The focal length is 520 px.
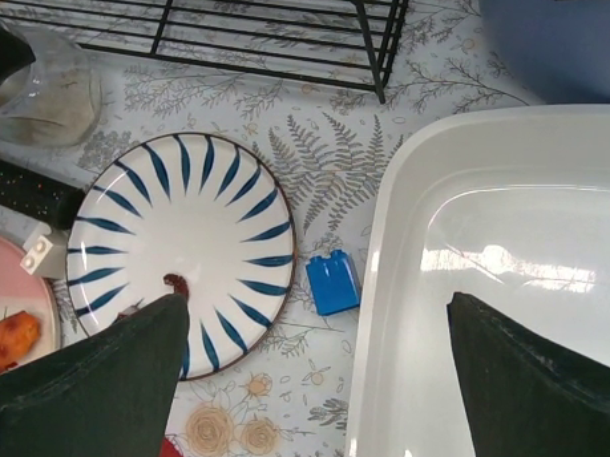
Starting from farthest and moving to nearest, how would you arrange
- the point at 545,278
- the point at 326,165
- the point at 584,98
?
the point at 326,165 → the point at 545,278 → the point at 584,98

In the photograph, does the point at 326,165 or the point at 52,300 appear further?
the point at 52,300

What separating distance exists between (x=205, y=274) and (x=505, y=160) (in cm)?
24.7

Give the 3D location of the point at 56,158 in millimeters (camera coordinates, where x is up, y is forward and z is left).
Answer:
(65, 491, 231)

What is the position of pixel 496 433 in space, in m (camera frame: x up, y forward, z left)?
(-0.044, 0.108, -0.041)

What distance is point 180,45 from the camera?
477 millimetres

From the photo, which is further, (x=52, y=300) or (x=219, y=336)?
(x=52, y=300)

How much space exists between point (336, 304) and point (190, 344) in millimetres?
129

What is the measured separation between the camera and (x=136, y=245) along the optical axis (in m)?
0.447

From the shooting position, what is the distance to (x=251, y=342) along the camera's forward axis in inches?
15.94

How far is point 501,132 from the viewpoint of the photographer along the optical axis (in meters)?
0.330

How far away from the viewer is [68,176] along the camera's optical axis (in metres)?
0.484

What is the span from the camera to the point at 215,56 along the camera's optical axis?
0.467 m

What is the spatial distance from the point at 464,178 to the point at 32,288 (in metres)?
0.377

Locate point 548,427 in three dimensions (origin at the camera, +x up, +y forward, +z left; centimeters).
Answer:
(-3.3, 8.3, -4.0)

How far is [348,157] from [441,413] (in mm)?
207

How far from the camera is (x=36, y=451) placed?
7.3 cm

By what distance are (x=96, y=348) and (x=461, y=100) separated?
36.8 centimetres

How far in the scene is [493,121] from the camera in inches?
12.58

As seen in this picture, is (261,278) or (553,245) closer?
(553,245)

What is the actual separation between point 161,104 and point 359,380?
30.5 centimetres

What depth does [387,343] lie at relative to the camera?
359mm

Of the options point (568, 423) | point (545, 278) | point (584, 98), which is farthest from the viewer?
point (545, 278)
